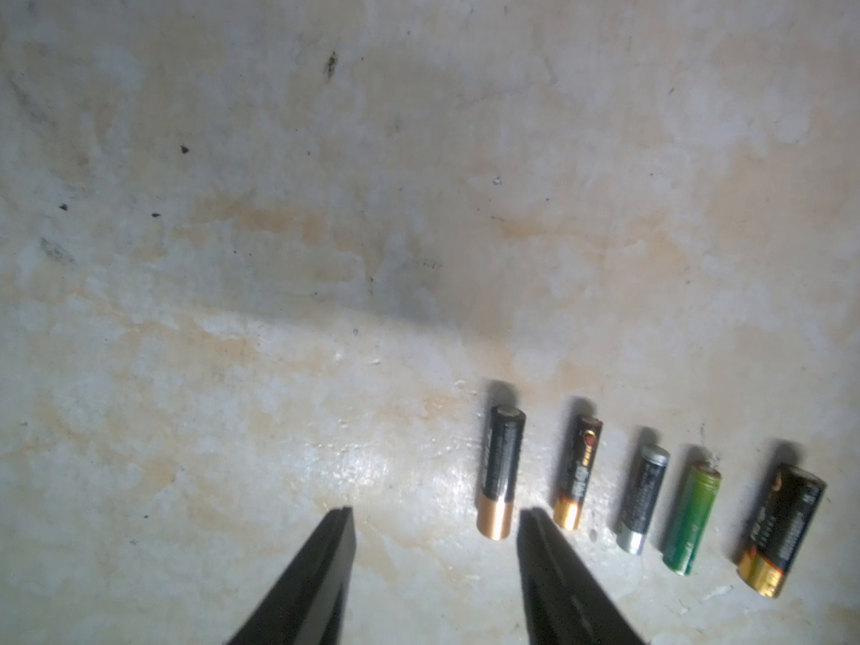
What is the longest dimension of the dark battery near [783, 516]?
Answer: ~49 millimetres.
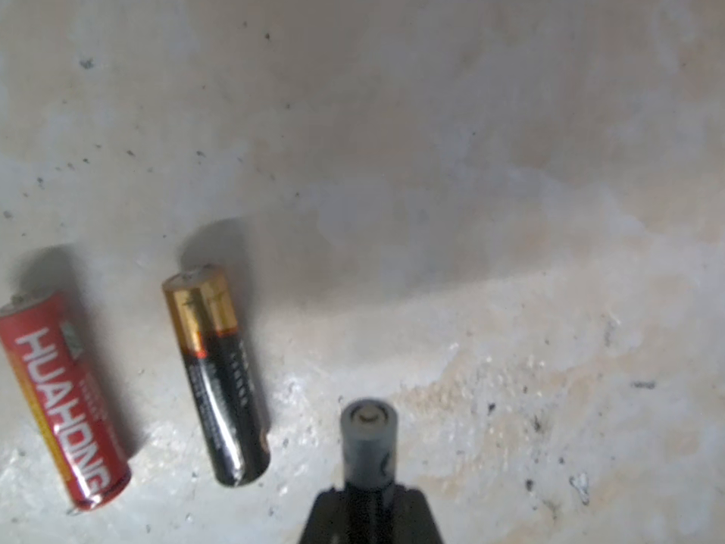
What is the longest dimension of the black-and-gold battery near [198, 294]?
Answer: ~49 millimetres.
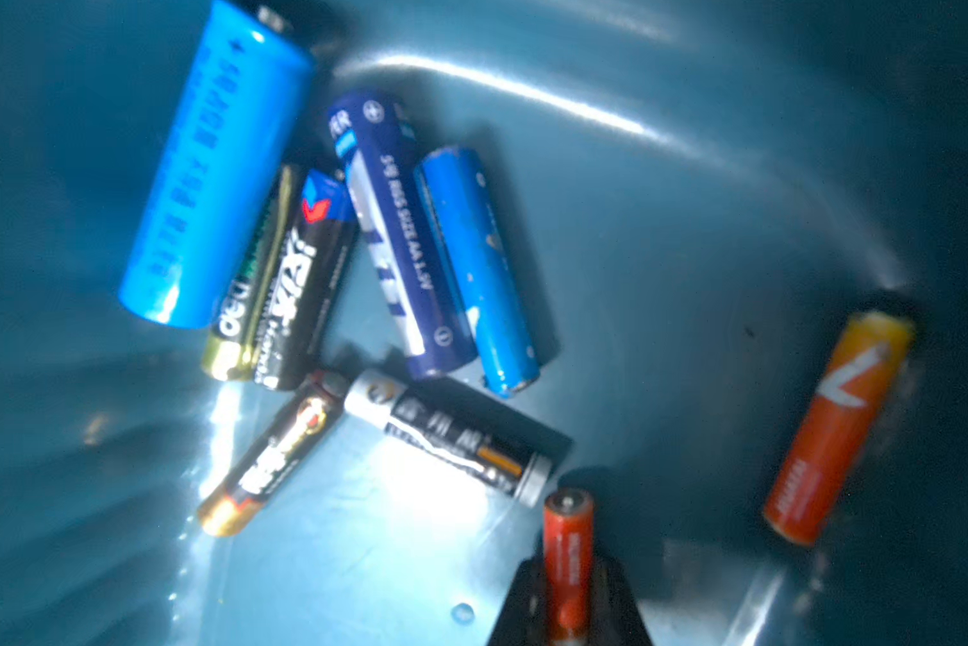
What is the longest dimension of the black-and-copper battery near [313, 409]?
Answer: ~43 millimetres.
